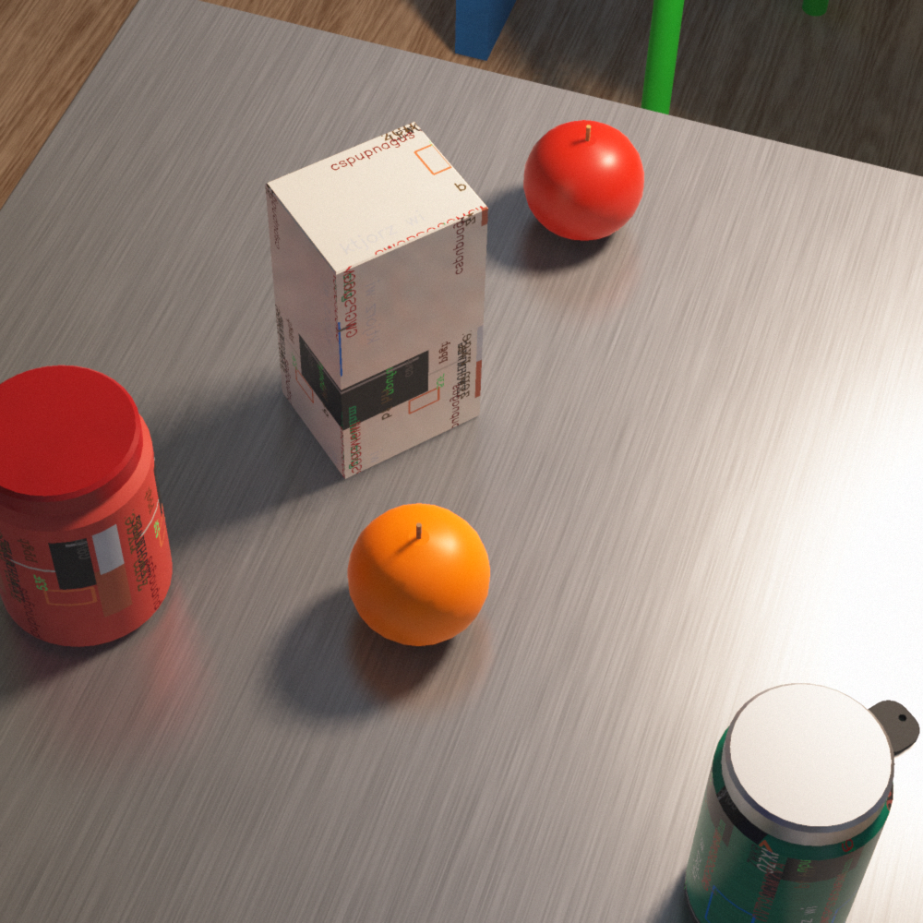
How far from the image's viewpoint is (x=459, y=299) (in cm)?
100.3

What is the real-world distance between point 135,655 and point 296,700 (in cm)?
8.4

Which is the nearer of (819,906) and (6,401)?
(819,906)

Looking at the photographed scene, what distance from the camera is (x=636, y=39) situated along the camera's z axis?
225.7cm

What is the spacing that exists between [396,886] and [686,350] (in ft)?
1.168

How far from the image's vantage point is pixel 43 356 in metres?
1.109

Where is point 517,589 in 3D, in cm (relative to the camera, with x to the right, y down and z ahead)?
(2.8, 6.4, 102.3)

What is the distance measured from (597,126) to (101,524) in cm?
38.8

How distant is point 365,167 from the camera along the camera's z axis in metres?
0.976

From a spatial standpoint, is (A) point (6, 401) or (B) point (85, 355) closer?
(A) point (6, 401)

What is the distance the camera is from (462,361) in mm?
1044

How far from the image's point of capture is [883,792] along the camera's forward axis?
0.808m

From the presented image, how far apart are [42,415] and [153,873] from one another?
215 millimetres

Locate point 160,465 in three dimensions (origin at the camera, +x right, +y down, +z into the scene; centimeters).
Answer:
(-15.8, 0.2, 106.6)

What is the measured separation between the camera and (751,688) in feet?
3.252

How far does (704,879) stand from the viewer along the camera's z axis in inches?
34.46

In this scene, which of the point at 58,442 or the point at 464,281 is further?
the point at 464,281

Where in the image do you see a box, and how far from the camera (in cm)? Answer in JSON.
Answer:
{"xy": [378, 296], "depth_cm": 96.5}
